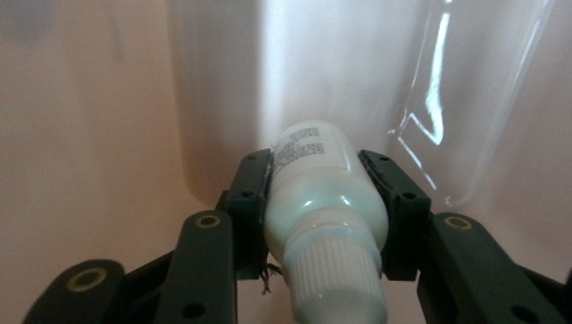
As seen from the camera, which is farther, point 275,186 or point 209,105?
point 209,105

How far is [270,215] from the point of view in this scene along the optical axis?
0.075 m

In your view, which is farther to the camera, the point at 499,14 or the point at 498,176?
the point at 498,176

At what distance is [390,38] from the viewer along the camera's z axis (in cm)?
11.4

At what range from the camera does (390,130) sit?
0.131 m

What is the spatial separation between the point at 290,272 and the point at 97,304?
0.118 ft

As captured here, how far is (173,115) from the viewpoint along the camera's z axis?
0.130 meters

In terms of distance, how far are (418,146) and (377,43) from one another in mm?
50

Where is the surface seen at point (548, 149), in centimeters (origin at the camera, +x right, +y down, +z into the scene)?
(11.9, -0.6, 13.2)

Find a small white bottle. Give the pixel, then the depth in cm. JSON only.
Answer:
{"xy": [319, 182], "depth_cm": 7.3}

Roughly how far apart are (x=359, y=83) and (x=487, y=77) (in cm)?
5.2

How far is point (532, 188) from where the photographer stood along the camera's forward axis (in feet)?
0.465

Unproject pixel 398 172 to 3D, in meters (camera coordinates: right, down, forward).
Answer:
(0.034, 0.003, 0.087)

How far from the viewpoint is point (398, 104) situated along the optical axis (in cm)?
12.6

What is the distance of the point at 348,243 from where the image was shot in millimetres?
63

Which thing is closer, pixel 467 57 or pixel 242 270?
pixel 242 270

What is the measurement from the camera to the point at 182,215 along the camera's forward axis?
14.7cm

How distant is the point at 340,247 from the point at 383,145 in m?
0.084
